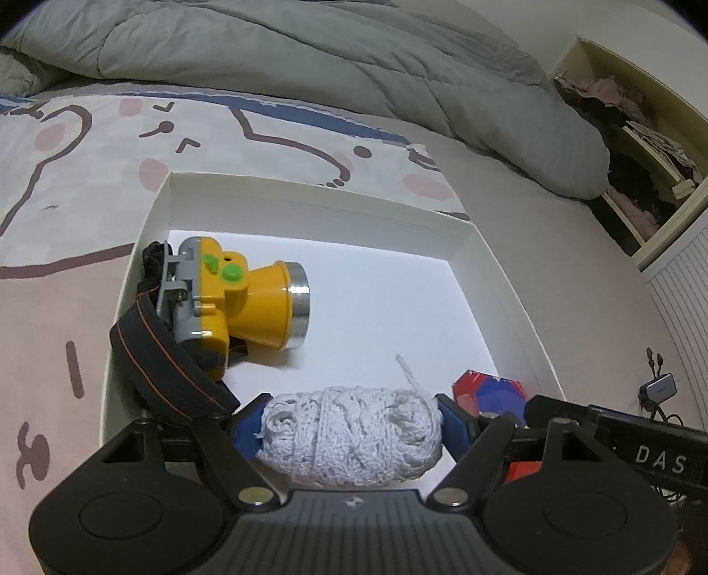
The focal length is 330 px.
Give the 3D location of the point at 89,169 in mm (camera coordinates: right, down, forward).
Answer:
(-245, -142, 208)

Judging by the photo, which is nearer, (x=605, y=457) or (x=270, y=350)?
(x=605, y=457)

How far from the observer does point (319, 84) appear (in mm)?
457

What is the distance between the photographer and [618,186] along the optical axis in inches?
33.73

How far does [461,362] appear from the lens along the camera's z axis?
250 mm

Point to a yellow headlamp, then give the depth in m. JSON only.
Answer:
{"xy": [234, 296], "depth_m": 0.147}

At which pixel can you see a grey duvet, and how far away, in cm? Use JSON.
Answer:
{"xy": [309, 66], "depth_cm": 43.6}

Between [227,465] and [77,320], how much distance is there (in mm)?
160

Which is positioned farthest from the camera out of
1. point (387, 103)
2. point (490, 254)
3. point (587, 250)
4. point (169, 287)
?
point (587, 250)

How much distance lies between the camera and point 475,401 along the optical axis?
199mm

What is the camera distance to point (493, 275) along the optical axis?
0.27 meters

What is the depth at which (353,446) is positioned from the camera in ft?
0.37

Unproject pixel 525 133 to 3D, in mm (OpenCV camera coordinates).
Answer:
(433, -476, 647)

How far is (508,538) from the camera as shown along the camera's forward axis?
45 mm

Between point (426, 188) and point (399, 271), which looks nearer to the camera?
point (399, 271)

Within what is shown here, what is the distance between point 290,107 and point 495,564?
0.53 meters

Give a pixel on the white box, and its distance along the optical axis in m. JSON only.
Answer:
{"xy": [309, 204], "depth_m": 0.239}

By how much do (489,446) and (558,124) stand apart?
1040mm

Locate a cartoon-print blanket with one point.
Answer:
[66, 176]

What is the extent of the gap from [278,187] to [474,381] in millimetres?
193

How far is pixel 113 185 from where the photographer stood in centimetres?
21.4
